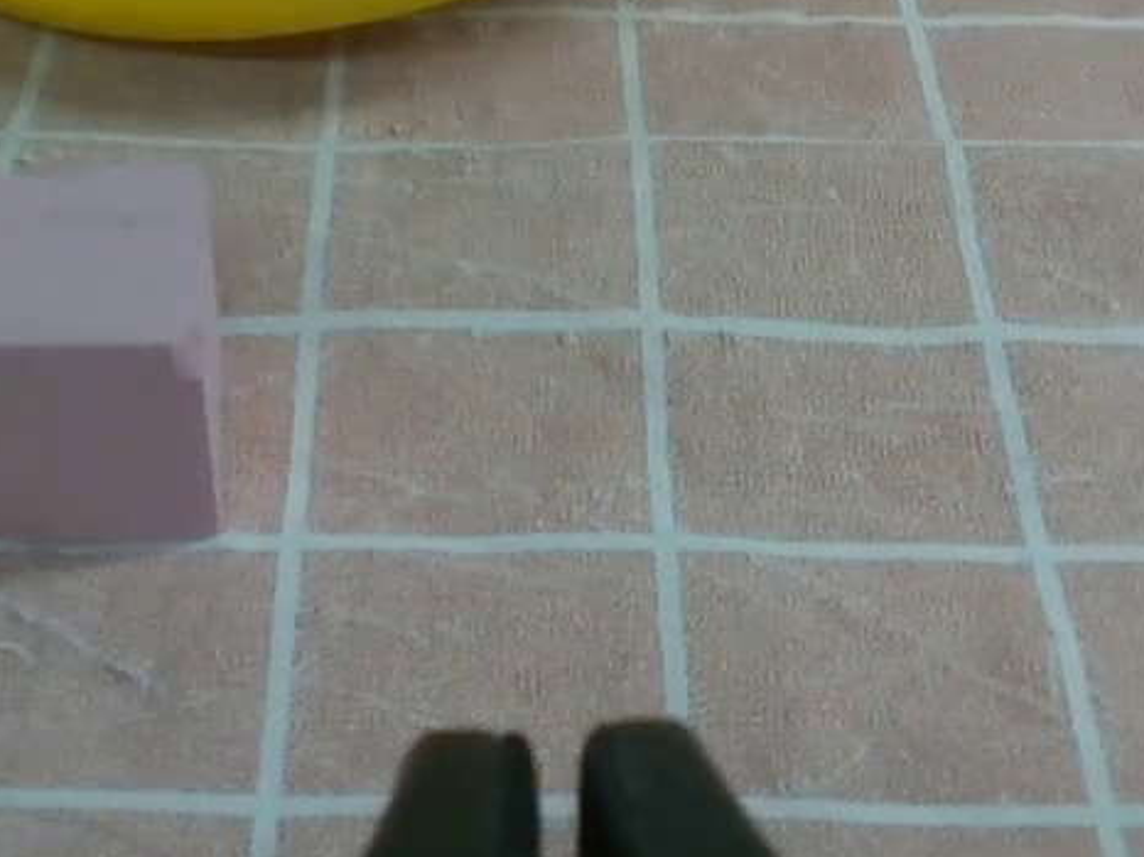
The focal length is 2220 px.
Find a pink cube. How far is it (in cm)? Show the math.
Pixel: (69, 293)
Endpoints: (66, 169), (74, 542)
Span in pixels = sqrt((74 - 66)^2 + (542 - 169)^2) = 373 px
Actual span: about 4.8 cm
Depth = focal length * actual span / span in pixels = 2220 * 4.8 / 373 = 28.6 cm
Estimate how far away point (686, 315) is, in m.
0.321
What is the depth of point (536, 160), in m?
0.346
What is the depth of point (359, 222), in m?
0.336
